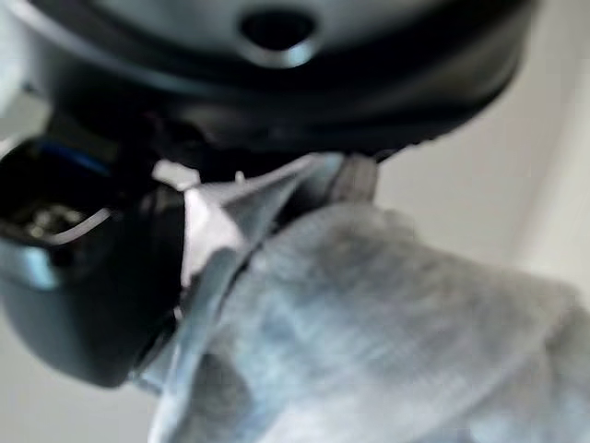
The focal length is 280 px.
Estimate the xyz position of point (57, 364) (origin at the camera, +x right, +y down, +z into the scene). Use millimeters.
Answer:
(-57, 32, 67)

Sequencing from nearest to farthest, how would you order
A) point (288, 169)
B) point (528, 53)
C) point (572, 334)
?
point (288, 169)
point (572, 334)
point (528, 53)

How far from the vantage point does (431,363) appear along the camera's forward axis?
0.08 metres

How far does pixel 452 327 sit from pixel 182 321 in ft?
0.24

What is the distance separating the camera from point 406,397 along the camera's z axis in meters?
0.08

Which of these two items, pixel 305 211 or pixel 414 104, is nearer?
pixel 414 104

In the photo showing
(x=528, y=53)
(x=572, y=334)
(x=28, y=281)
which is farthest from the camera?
(x=528, y=53)

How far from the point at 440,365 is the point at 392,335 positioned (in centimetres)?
1.6

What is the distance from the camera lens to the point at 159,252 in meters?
0.07

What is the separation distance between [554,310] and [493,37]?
89 mm

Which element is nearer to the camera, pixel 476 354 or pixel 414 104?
pixel 414 104

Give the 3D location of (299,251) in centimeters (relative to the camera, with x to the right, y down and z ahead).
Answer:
(0.1, 0.6, 7.5)

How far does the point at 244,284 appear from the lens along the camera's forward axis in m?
0.08

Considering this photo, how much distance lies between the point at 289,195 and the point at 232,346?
0.04 m

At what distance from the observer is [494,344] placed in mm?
81

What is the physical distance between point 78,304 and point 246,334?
0.04 metres

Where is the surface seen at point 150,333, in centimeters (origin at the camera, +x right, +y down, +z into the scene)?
(-3.8, 2.7, 7.4)

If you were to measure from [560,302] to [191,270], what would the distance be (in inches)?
4.84

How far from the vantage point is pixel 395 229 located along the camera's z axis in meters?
0.08

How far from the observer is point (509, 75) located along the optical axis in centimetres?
6.2

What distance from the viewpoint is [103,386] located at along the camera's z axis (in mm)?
75

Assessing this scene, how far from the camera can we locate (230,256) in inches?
2.88

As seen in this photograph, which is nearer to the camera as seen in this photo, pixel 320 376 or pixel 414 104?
pixel 414 104
